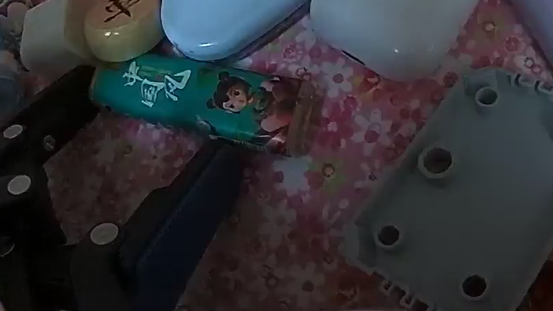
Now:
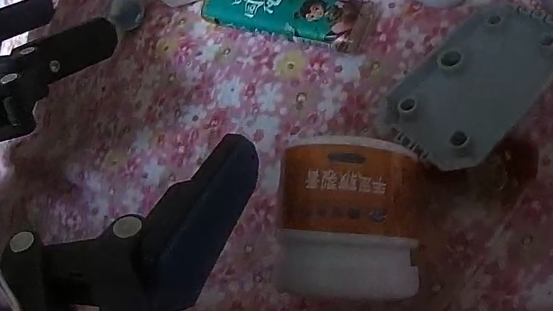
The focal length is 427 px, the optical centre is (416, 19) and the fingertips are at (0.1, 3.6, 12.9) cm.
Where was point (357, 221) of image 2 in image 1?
out of view
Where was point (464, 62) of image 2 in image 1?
[456, 165]
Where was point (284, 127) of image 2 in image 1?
[218, 258]
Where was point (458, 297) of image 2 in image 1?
out of view
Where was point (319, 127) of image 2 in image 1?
[265, 259]
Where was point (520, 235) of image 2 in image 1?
out of view
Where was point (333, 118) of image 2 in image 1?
[281, 245]
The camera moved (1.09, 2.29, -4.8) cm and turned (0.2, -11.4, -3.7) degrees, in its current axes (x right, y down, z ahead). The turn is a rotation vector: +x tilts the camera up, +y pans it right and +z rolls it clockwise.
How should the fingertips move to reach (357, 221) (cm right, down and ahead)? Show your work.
In image 1: out of view, so can't triangulate
Estimated depth ≈ 9.6 cm
Right of the camera ≈ -1.4 cm
Down from the camera ≈ 5.0 cm
From the fingertips = (right, down, depth) − fingertips = (-1.4, 5.0, 9.6) − (0.1, 3.6, 12.9) = (-1.5, 1.4, -3.3) cm
Between the fingers? maybe
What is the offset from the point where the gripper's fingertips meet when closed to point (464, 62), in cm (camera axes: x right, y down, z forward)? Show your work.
In image 1: (456, 165)
Lens distortion: small
With the camera's turn undone = (456, 165) rotated by (-0.2, 11.4, 3.7) degrees = (534, 177)
Shift in y = 177 − 62 = 115 px
Pixels from centre = 177 − 19 = 158 px
Depth = (focal length × move down − pixels from centre × move ahead) / shift = (427 × 2.29 − 158 × (-4.8)) / 115 = (977.83 − (-758.4)) / 115 = 1736.23 / 115 = 15.1 cm
Right of the camera = (x − centre x) × depth / focal length = (464 − 416) × 15.1 / 427 = 1.7 cm
Down from the camera = (y − centre y) × depth / focal length = (62 − 19) × 15.1 / 427 = 1.5 cm
From the fingertips = (right, down, depth) − fingertips = (1.7, 1.5, 15.1) − (0.1, 3.6, 12.9) = (1.6, -2.1, 2.2) cm
Between the fingers? no
